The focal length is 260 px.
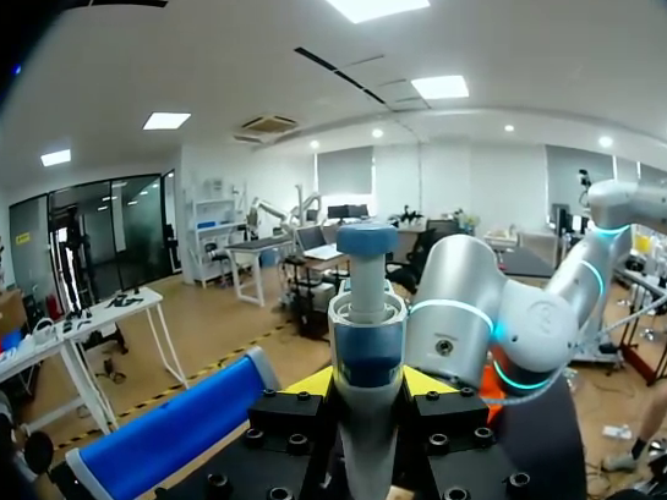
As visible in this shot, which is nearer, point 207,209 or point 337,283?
point 337,283

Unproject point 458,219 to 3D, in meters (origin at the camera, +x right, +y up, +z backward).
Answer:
(1.823, 0.480, -3.508)

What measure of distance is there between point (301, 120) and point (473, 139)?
3.230m

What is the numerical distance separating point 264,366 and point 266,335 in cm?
229.6

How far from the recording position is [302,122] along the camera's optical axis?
400.9 cm

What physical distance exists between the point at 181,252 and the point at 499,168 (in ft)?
20.640

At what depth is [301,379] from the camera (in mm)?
1705

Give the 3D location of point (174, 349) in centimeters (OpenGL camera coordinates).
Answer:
(-163.8, -93.8, -212.5)

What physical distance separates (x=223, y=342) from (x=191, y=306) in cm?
136.2

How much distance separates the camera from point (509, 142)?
3.848 metres

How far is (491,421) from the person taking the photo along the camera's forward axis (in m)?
0.386

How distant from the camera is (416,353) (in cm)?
21.9

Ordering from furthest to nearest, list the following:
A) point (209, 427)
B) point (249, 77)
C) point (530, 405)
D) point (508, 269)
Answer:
point (249, 77) > point (508, 269) > point (530, 405) > point (209, 427)

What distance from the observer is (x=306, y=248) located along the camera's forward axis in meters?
2.352

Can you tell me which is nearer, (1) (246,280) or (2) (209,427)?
(2) (209,427)

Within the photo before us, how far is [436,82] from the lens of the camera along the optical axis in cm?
226.7

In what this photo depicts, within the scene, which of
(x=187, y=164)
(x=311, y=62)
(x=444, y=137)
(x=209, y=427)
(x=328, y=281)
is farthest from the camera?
(x=444, y=137)

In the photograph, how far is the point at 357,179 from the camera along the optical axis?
5.829 meters

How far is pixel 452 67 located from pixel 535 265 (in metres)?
2.067

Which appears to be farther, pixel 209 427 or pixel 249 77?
pixel 249 77

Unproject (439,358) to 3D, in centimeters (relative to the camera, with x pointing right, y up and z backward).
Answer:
(9.4, -9.8, -20.5)

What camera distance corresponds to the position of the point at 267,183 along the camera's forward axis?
18.344 feet
